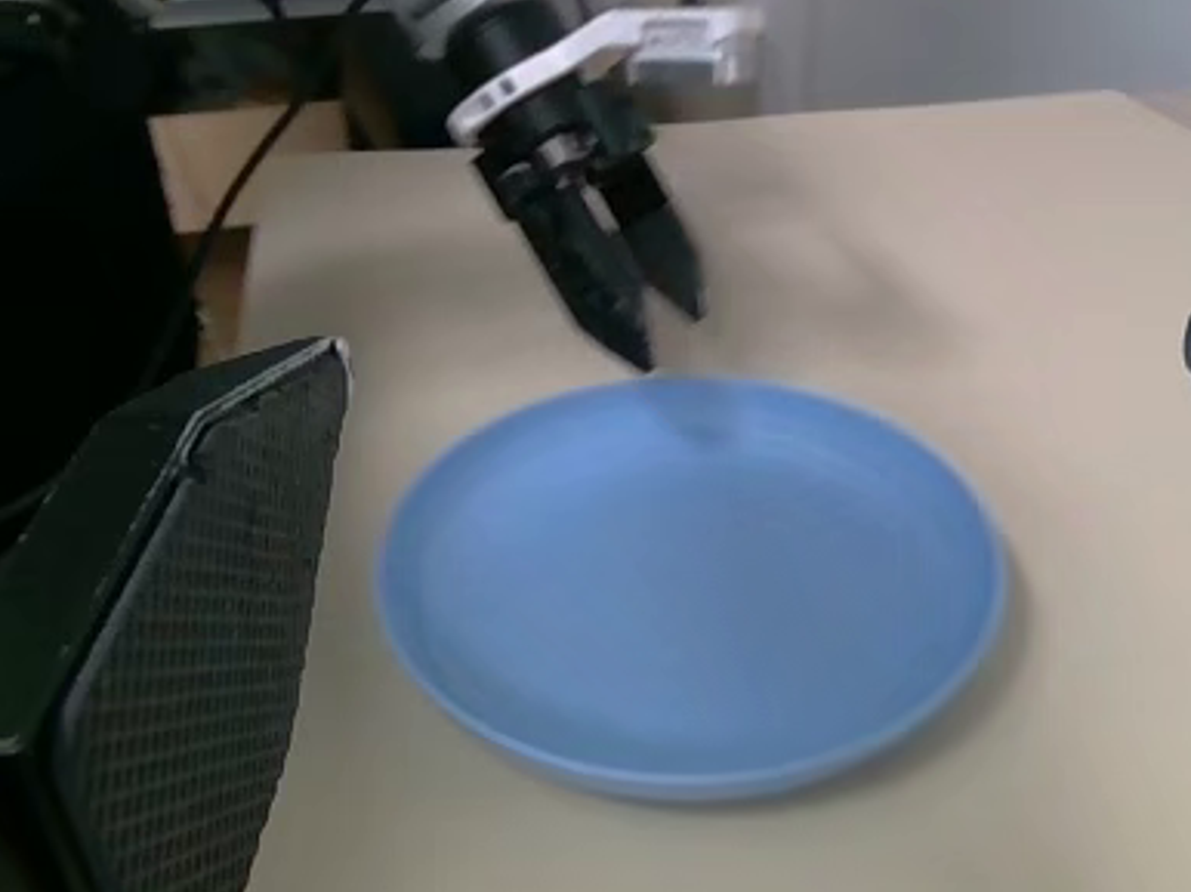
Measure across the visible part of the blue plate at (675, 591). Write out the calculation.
Actual span ~ 17.8 cm
Opposite edges: (381, 591), (1007, 591)
Span in pixels = 1007 - 381 = 626 px
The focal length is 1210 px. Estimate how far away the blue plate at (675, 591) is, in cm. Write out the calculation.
Distance from the camera = focal length * actual span / span in pixels = 1210 * 17.8 / 626 = 34.4 cm
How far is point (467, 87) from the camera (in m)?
0.440
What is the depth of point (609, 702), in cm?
32.4
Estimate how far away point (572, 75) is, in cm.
42.1
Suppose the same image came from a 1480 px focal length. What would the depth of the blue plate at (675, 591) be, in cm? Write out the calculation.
Distance from the camera = focal length * actual span / span in pixels = 1480 * 17.8 / 626 = 42.1 cm
